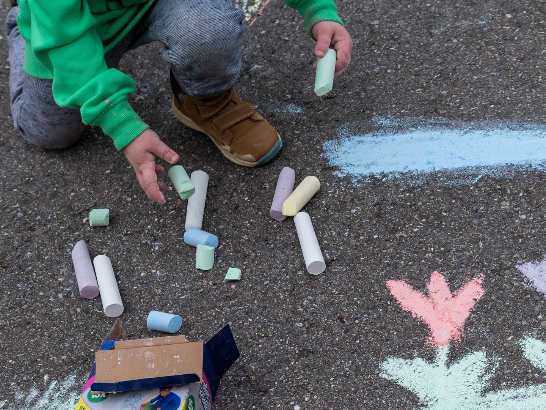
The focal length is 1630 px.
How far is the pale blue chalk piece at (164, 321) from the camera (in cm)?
192.4
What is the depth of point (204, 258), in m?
1.983
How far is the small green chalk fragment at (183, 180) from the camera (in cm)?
198.9
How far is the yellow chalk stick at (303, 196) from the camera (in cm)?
202.1
